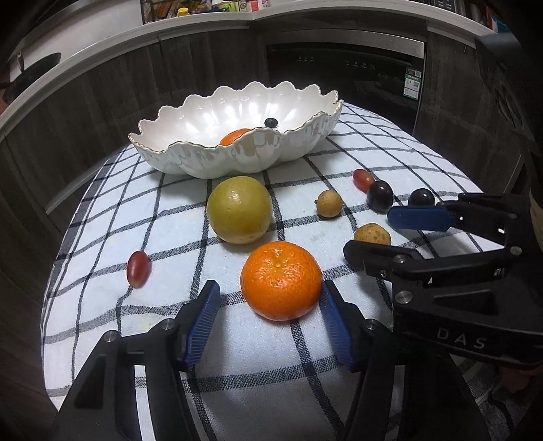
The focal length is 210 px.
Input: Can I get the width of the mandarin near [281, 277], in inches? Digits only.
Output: 1.7
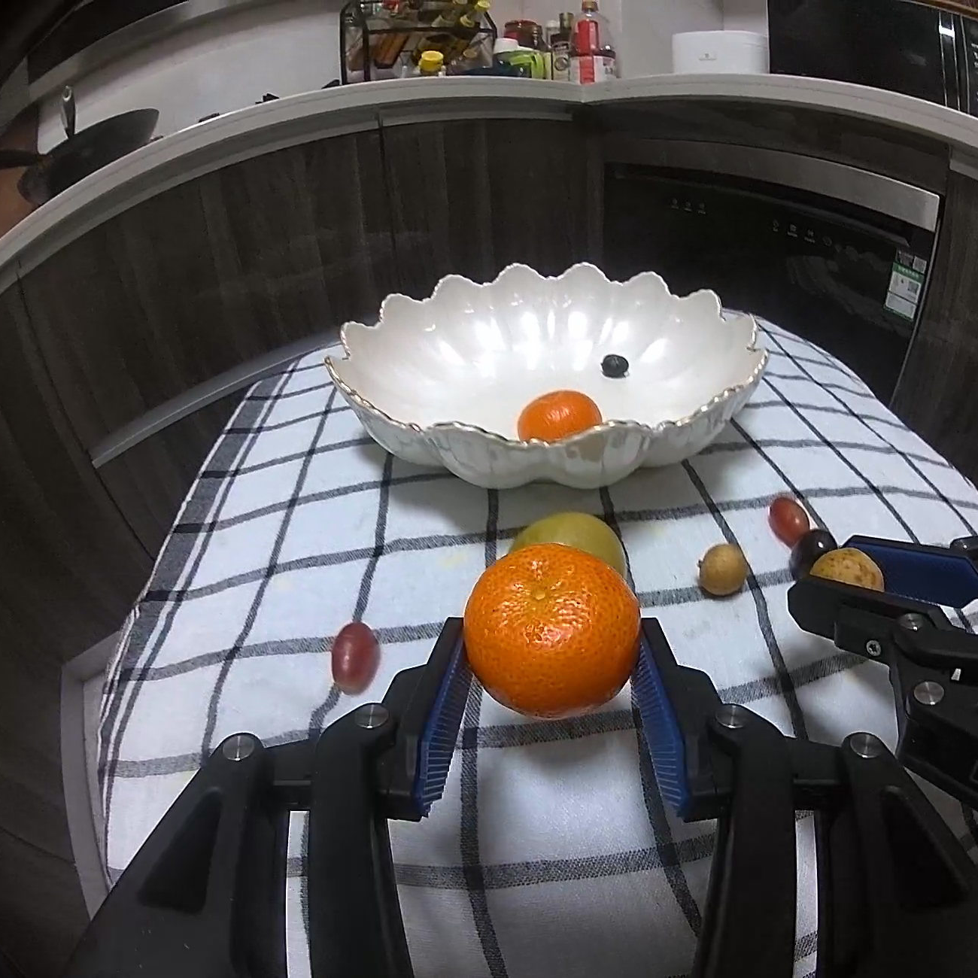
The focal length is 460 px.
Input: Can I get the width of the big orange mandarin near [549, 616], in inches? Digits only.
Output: 1.6
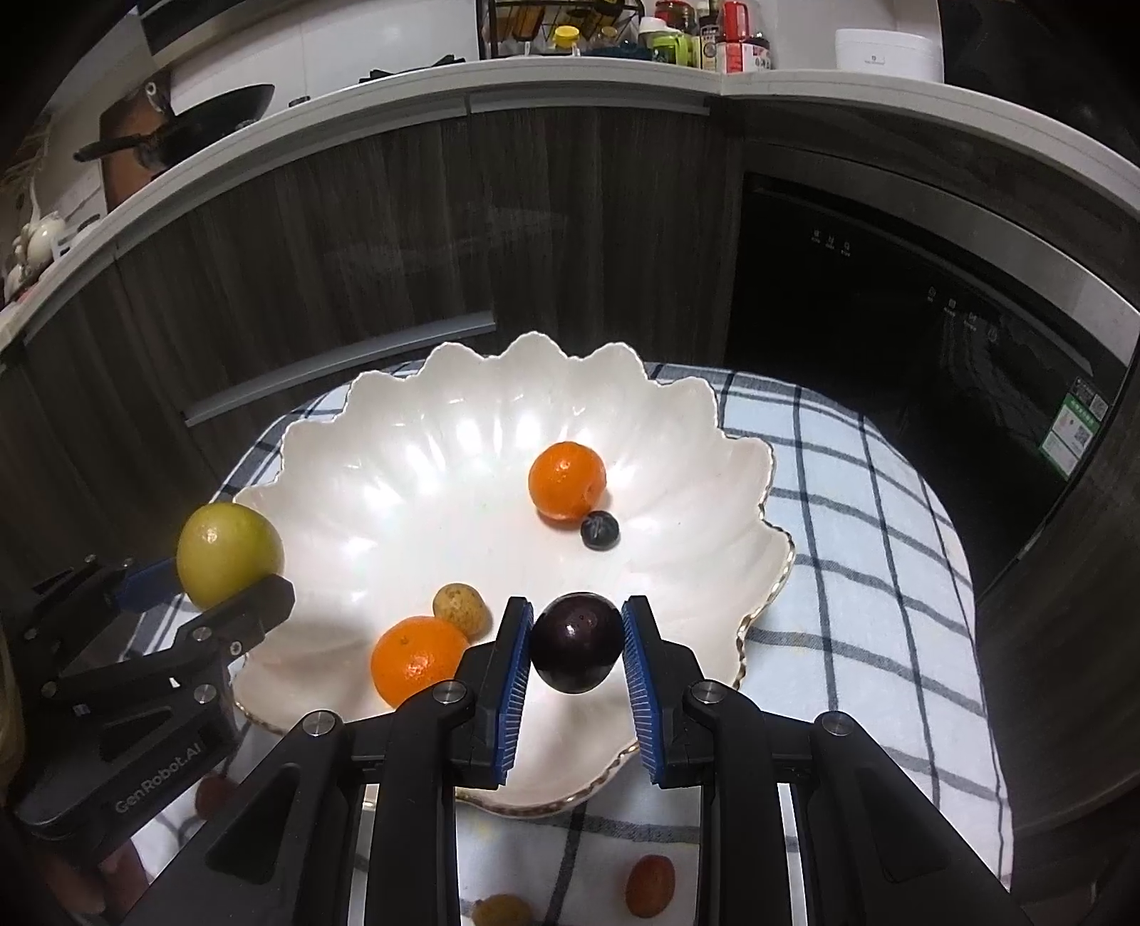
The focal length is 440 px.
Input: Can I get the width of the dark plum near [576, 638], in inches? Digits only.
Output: 0.9
